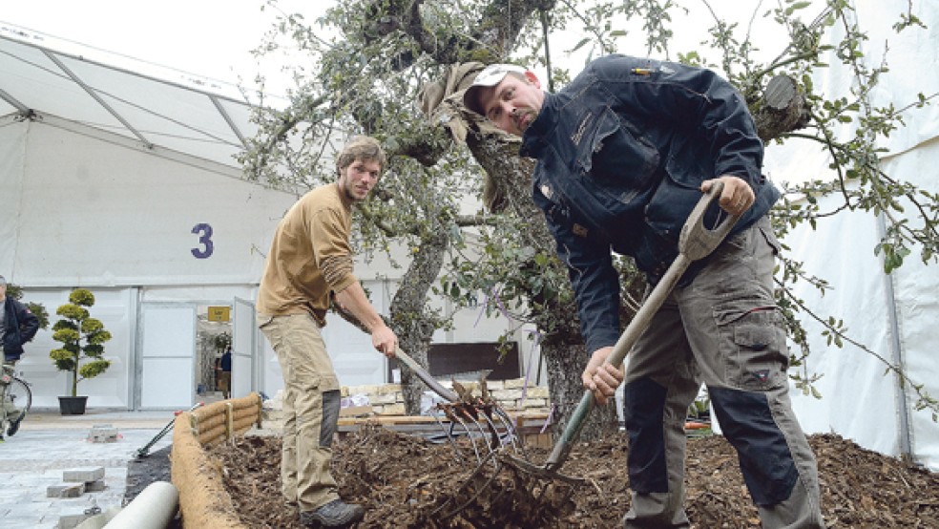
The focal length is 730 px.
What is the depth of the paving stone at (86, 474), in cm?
471.5
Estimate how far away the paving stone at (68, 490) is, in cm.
447.1
